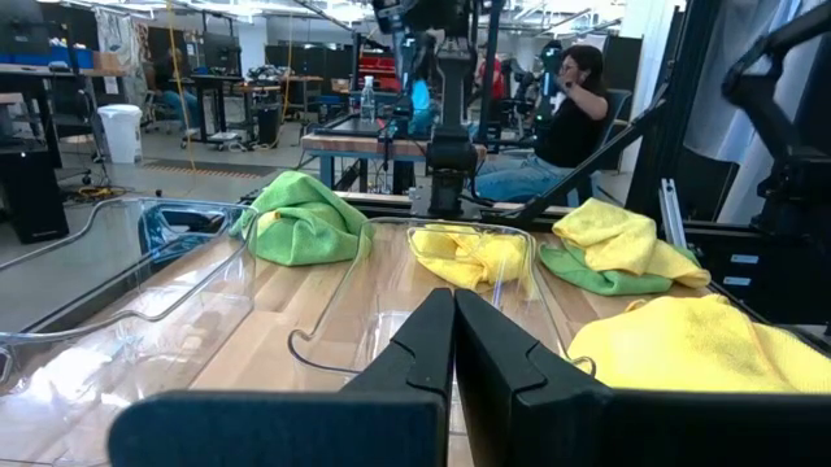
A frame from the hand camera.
| the yellow microfiber towel at (682, 344) horizontal side vs hand | Right |
| the yellow microfiber towel at (682, 344) vertical displacement from end effector boresight, wrist camera | Down by 122 mm |
| camera depth of the yellow microfiber towel at (682, 344) | 305 mm |
